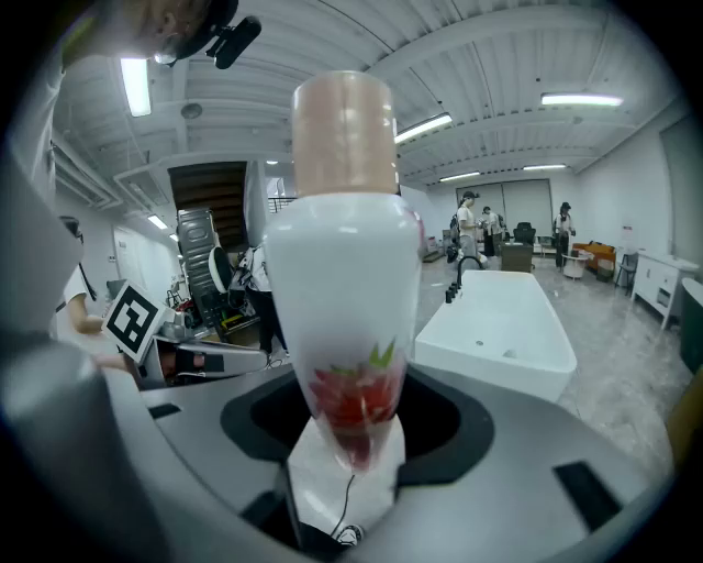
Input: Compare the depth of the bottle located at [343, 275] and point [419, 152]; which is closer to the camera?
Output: The bottle located at [343, 275], by the look of it.
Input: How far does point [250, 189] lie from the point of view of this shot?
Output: Point [250, 189] sits about 248.6 cm away.
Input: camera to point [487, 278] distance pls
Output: About 144.2 cm.
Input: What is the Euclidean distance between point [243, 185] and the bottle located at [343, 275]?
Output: Estimated: 361.7 cm.
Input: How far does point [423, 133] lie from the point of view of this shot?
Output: 237.0 cm, roughly.
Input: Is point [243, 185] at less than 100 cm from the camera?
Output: no
